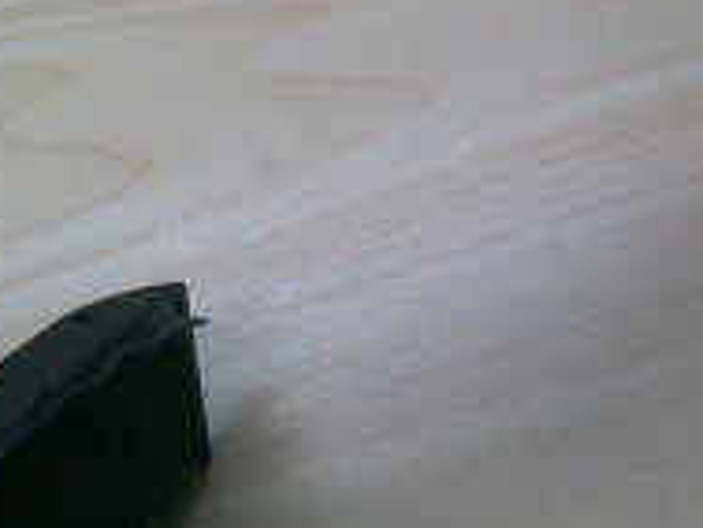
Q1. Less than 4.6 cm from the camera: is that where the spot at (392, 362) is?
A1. no

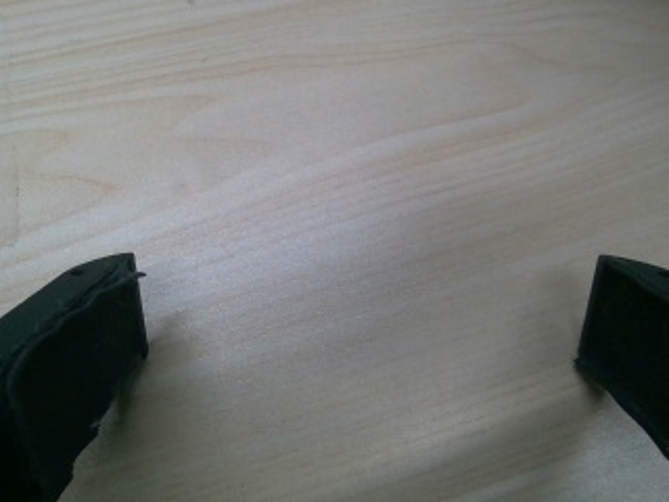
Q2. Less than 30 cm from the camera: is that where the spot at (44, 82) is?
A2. yes

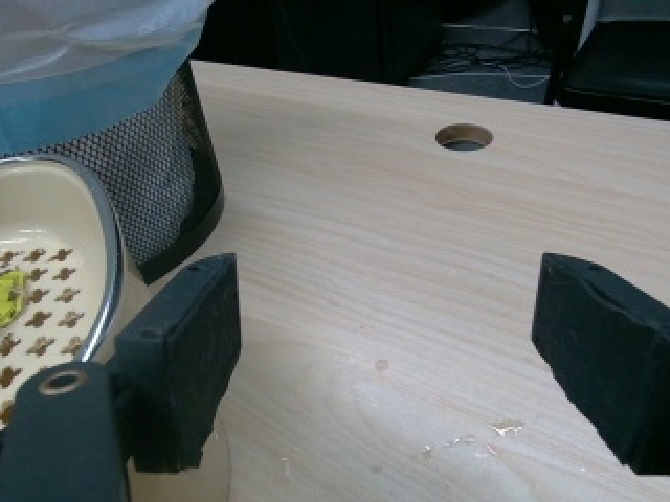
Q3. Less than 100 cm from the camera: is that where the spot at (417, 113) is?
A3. yes

